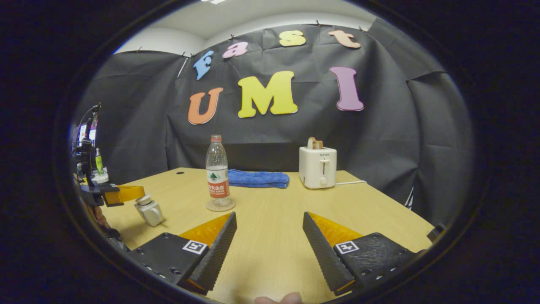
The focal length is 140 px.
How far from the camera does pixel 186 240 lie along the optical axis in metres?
0.07

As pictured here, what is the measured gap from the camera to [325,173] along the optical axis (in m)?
0.49

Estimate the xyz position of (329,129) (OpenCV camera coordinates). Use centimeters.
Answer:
(31.0, -15.5, 65.7)

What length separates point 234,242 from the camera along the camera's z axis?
0.22 metres

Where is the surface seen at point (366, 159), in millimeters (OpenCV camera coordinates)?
(529, 26, 613)

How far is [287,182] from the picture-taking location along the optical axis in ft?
1.85

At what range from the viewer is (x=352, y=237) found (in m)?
0.08

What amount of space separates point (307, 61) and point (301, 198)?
0.88 meters

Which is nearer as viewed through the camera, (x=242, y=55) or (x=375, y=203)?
(x=375, y=203)

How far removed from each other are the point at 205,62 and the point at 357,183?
1.69m

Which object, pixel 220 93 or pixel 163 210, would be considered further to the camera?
pixel 220 93

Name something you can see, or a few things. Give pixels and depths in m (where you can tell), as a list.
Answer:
- round coaster [221, 205]: 0.372 m
- folded blue cloth [257, 179]: 0.594 m
- small silvery teapot [148, 210]
- white toaster [317, 167]: 0.488 m
- clear water bottle [217, 171]

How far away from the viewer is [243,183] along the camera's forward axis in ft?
1.88

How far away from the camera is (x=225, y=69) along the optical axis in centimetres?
85.1

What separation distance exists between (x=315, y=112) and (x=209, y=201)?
68.0cm

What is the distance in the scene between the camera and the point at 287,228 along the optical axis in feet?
0.89

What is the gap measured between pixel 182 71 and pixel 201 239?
6.295ft

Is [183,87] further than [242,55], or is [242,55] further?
[183,87]
